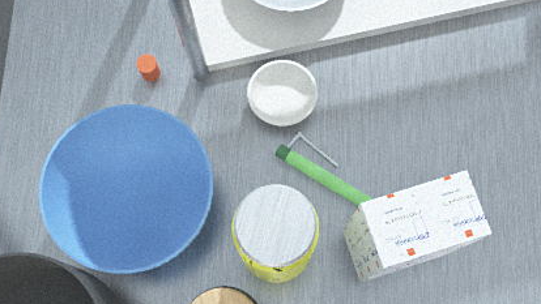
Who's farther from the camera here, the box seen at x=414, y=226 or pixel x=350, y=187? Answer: Pixel x=350, y=187
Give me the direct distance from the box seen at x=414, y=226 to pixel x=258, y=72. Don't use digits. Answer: Twenty-eight centimetres
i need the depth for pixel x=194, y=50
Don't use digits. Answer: Sixty-four centimetres
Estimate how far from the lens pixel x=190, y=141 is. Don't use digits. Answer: Sixty-four centimetres
